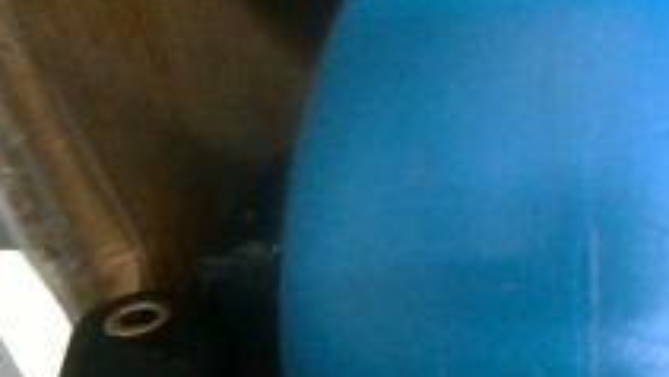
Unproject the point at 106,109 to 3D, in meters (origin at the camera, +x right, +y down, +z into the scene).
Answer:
(-0.023, -0.008, 0.076)

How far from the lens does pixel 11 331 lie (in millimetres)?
347

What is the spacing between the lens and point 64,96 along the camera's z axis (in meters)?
0.070

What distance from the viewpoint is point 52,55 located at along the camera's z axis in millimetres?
68

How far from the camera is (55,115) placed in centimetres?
6.8

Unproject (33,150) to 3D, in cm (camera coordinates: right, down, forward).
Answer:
(-2.6, -0.3, 6.6)

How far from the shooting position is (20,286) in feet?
1.080

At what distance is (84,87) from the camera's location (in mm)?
72

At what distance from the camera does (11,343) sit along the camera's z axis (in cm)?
35.1

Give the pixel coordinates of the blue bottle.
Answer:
(575, 213)

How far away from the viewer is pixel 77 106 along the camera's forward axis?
72 mm
